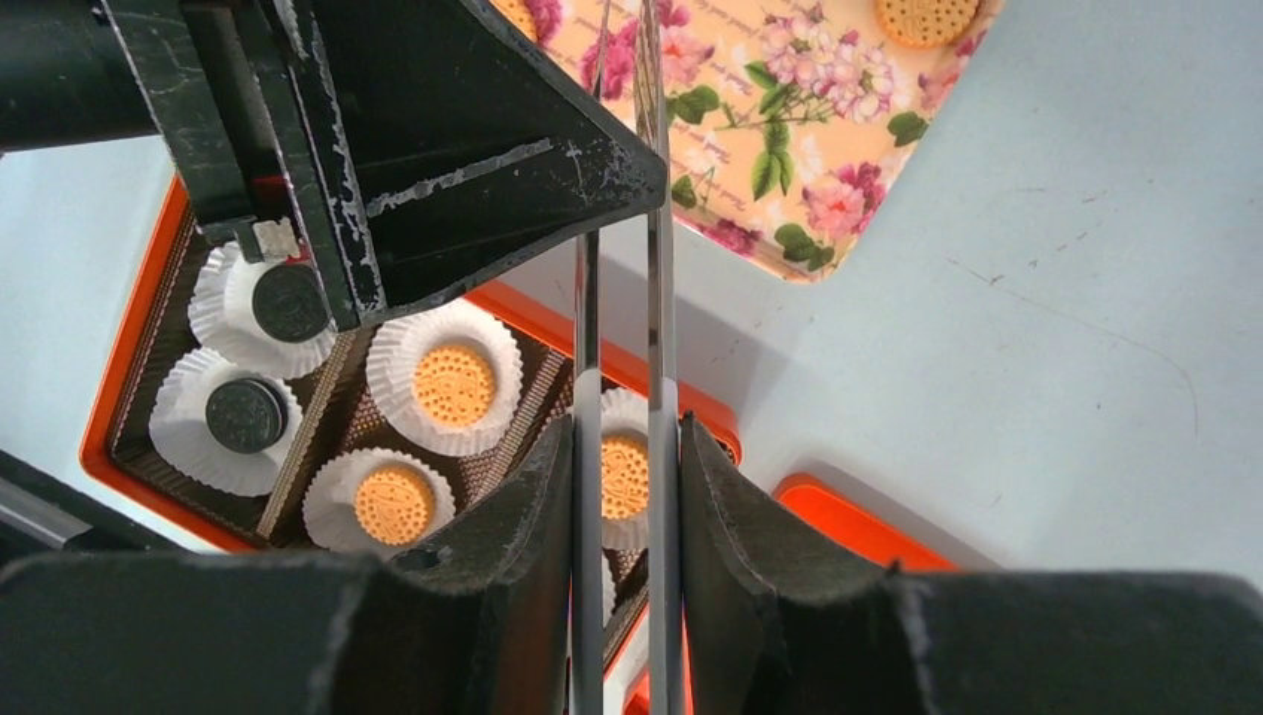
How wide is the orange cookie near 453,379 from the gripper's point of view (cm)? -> 4.9cm
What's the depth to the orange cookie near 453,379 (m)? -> 0.370m
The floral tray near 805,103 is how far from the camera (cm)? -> 33.2cm
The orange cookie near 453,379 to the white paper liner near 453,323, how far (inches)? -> 1.3in
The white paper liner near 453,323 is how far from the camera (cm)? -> 37.1cm
